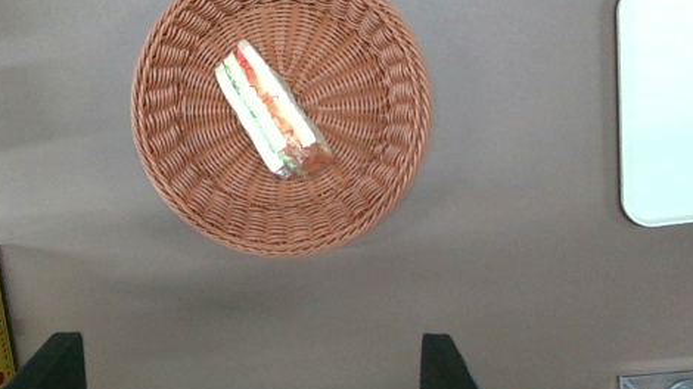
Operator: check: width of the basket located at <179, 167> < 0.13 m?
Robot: no
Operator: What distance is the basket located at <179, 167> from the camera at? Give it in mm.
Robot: In camera coordinates, the basket located at <179, 167> has a depth of 596 mm.
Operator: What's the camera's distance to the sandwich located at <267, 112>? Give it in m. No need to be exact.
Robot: The range from the camera to the sandwich located at <267, 112> is 0.52 m.
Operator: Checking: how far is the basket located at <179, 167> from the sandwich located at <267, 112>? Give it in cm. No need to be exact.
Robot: The sandwich located at <267, 112> lies at a distance from the basket located at <179, 167> of about 13 cm.
